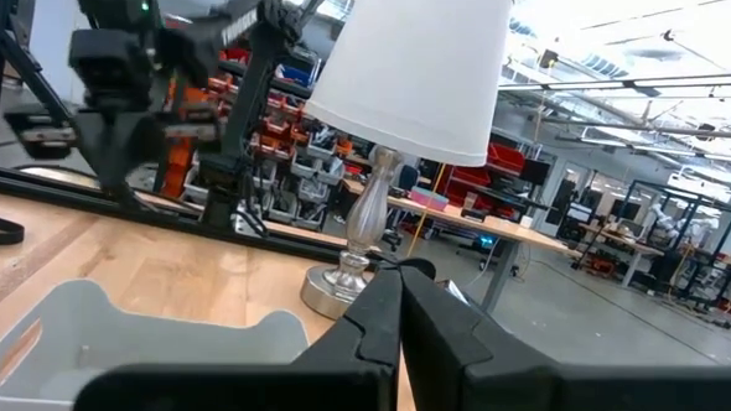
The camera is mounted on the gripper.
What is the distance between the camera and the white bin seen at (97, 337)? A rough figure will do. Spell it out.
thirty-one centimetres
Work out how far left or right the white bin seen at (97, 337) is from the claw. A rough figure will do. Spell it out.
twenty-one centimetres to the left
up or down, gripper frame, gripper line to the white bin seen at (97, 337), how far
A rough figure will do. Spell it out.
fourteen centimetres down
